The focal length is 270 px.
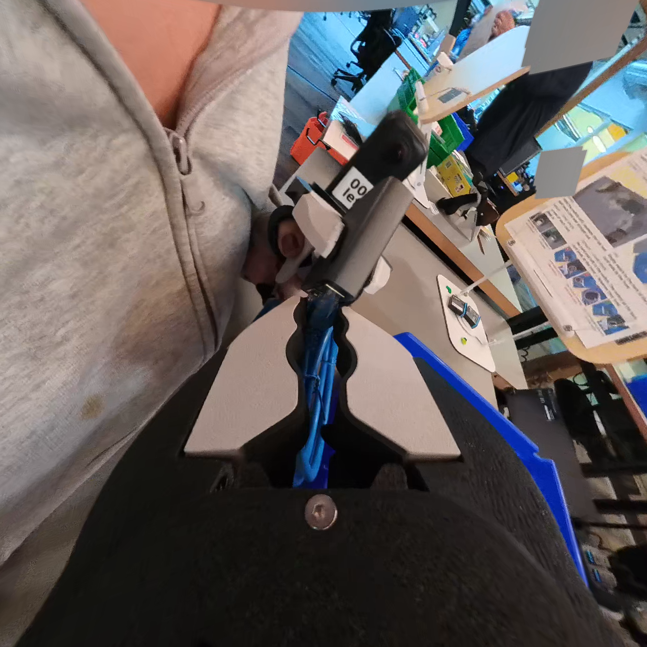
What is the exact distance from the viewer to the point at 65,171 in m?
0.083

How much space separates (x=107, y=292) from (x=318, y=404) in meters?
0.101

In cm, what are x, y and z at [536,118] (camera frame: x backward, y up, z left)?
(-155.5, 117.3, -121.9)

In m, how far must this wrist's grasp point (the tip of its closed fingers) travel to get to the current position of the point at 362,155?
0.160

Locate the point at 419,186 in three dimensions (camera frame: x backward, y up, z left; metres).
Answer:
(-0.759, 0.382, -0.269)

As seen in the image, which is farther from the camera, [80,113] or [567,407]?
[567,407]

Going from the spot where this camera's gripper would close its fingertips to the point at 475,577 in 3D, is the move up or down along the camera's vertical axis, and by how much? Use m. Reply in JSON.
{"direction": "down", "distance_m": 0.048}

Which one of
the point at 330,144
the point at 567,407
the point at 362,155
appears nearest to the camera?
the point at 362,155

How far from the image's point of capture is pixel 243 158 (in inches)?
5.84

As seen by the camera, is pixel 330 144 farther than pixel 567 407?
No

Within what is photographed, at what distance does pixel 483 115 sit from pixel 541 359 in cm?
221.7

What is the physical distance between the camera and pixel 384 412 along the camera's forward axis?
0.073 meters

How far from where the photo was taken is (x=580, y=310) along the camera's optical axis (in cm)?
48.8

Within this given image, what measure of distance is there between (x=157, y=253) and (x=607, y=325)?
66.1 centimetres

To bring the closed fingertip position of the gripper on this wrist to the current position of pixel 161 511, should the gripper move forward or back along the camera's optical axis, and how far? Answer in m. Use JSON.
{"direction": "back", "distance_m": 0.091}

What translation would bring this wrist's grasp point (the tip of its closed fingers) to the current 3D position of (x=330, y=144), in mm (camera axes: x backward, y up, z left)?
(-394, 347, -15)

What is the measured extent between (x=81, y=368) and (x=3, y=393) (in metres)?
0.022

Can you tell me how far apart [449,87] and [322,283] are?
73.4 cm

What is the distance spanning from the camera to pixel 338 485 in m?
0.216

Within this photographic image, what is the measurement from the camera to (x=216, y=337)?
0.185 meters

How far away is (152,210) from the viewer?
0.114 meters

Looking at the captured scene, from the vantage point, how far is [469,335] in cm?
62.2

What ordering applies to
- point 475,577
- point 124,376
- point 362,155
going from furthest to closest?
point 362,155 → point 124,376 → point 475,577

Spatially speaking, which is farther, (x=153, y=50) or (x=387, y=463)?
(x=153, y=50)

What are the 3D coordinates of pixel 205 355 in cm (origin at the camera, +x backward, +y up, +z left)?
(-18.2, -2.2, 7.9)

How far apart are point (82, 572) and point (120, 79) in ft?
0.413

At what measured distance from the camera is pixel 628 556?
140.6cm
